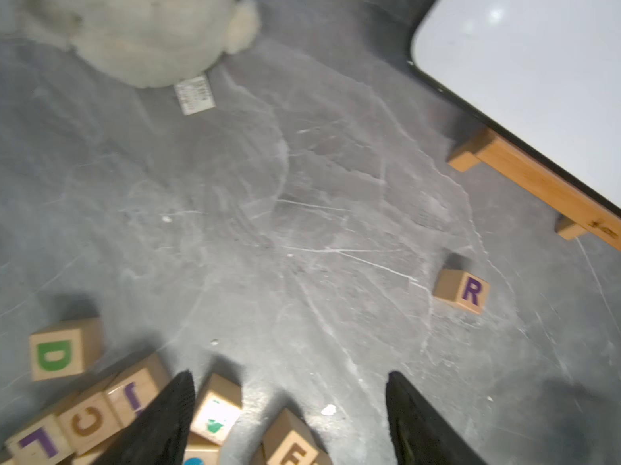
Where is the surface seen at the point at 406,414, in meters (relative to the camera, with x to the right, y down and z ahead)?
(0.028, 0.050, 0.080)

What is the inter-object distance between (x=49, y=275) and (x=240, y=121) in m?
0.18

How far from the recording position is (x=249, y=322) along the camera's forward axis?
225 mm

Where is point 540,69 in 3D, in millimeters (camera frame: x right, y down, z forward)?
(168, -112, 208)

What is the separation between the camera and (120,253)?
20.1 centimetres

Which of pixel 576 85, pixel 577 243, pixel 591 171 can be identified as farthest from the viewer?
pixel 577 243

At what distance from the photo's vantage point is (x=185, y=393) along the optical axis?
0.08 metres

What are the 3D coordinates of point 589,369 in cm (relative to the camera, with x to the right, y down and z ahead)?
(32.0, 14.8, 32.6)

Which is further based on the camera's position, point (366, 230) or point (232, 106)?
point (366, 230)

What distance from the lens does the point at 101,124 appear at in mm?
200

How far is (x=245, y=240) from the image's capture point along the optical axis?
0.744 ft

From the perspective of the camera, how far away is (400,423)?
84mm

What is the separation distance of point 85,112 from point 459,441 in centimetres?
28.4

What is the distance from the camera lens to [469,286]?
0.822 ft

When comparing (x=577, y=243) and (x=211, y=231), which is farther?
(x=577, y=243)

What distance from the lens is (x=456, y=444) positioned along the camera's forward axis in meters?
0.07

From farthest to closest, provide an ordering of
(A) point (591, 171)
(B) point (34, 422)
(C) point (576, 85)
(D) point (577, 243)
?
1. (D) point (577, 243)
2. (A) point (591, 171)
3. (C) point (576, 85)
4. (B) point (34, 422)

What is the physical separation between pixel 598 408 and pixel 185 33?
542mm

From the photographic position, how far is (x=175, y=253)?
0.694 feet

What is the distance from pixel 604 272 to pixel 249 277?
41.7cm

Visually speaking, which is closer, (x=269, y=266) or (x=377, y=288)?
(x=269, y=266)

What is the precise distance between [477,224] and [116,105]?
0.35 meters

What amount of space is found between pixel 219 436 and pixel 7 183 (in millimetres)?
233
